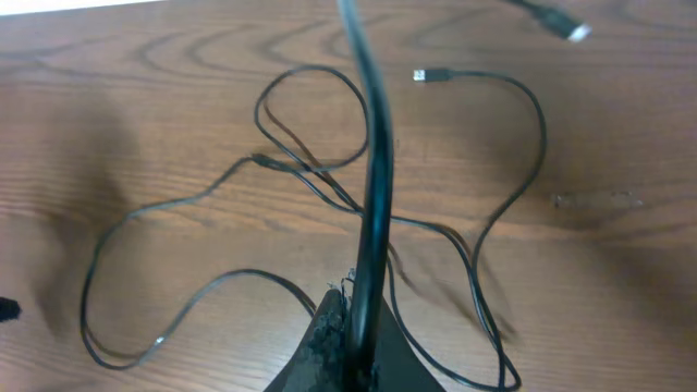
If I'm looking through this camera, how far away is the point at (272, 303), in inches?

15.1 inches

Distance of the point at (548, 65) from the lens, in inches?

15.7 inches

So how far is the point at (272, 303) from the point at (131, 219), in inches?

8.7 inches

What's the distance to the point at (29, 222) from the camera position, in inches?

18.6 inches

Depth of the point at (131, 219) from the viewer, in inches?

17.5 inches

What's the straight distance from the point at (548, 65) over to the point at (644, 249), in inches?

8.5 inches

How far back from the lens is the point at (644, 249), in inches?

13.1 inches

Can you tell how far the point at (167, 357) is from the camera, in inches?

15.3 inches

